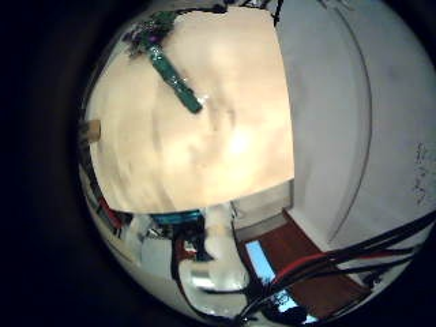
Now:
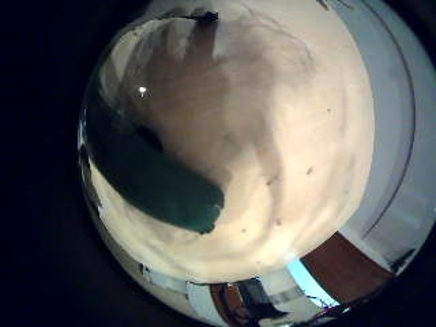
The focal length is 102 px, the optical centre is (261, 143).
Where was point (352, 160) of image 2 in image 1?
[256, 118]
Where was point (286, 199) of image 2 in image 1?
[220, 119]
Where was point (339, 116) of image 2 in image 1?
[245, 97]
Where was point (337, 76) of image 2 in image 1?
[247, 84]
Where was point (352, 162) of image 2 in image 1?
[257, 120]
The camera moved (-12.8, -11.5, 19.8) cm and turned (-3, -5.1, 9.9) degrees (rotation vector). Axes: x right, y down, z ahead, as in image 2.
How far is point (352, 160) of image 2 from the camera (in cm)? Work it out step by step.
Same point in image 1: (256, 118)
Lens distortion: too large to triangulate
Depth ≈ 11.1 cm
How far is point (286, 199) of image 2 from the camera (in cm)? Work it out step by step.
Same point in image 1: (220, 119)
Lens distortion: too large to triangulate
Depth ≈ 8.3 cm
